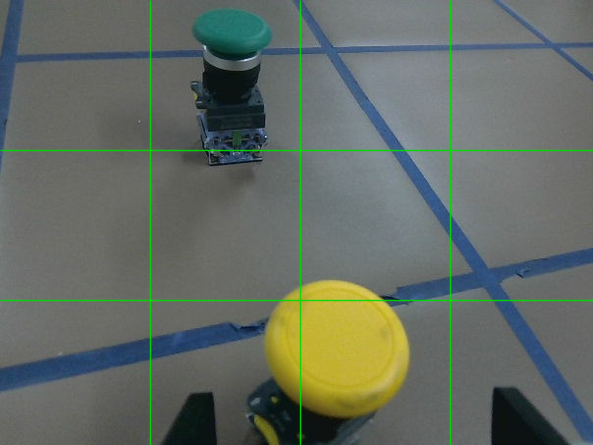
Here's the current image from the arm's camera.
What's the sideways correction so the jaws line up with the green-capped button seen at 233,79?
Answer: Left 2.2 in.
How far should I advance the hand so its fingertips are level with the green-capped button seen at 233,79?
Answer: 3.3 in.
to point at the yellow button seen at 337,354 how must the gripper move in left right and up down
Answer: Left 0.3 in; up 1.3 in.
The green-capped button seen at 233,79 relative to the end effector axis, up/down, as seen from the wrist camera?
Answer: Up 5.2 in.
